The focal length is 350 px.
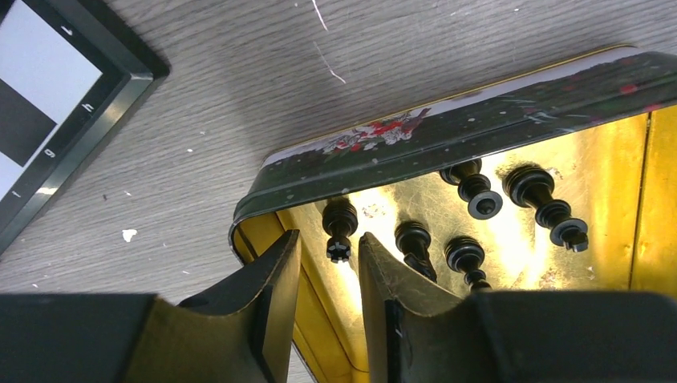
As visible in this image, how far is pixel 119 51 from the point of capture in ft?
0.419

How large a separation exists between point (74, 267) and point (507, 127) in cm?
23.8

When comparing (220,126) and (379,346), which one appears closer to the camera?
(379,346)

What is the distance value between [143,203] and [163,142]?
0.127 feet

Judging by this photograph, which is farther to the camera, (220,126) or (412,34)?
(220,126)

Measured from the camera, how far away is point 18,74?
0.131 meters

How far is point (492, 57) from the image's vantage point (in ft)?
0.459

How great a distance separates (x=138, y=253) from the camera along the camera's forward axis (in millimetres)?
195

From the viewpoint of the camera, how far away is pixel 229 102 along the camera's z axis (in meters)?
0.151

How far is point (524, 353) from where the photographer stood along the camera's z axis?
30 mm

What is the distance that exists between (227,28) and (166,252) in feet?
0.416

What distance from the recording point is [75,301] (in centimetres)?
3.3

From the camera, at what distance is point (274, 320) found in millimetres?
80

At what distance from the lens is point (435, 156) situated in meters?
0.107

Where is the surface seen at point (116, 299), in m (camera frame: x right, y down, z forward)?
(-0.022, 0.011, 0.033)

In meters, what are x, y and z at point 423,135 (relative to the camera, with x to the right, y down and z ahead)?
(0.029, -0.019, 0.122)

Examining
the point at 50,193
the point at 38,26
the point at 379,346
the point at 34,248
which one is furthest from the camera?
the point at 34,248

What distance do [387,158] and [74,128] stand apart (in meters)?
0.129

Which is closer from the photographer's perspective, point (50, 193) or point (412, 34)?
point (412, 34)

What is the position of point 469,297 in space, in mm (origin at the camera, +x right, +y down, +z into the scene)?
(14, 11, 36)

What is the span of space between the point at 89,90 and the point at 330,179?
0.338ft

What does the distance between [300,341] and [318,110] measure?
102 millimetres

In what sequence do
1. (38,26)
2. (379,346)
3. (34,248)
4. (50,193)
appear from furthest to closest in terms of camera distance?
(34,248) > (50,193) > (38,26) > (379,346)
